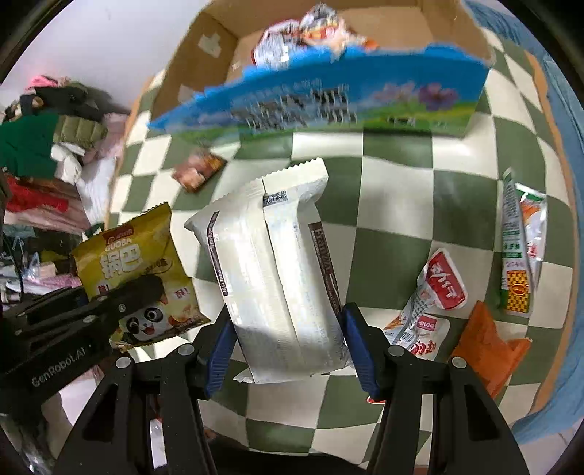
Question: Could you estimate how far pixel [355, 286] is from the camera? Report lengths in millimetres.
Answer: I'd say 223 millimetres.

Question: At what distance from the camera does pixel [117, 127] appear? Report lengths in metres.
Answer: I'd say 1.155 metres.

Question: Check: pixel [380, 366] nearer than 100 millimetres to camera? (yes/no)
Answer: yes

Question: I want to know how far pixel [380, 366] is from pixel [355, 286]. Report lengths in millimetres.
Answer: I get 160 millimetres.

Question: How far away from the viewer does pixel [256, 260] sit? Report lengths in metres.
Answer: Roughly 0.099 metres from the viewpoint.

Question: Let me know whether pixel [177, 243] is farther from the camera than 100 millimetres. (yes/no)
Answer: yes

